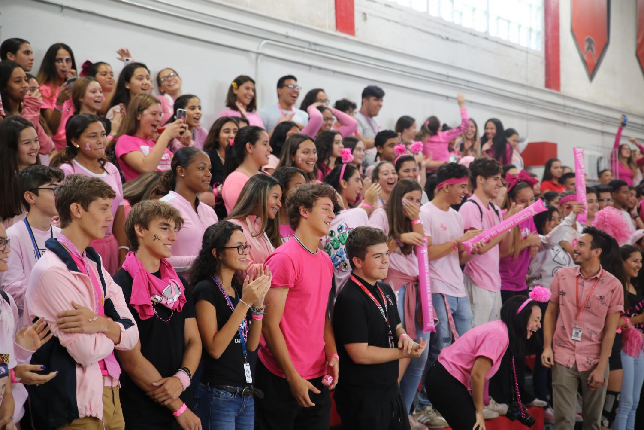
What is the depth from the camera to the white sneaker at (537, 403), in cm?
561.7
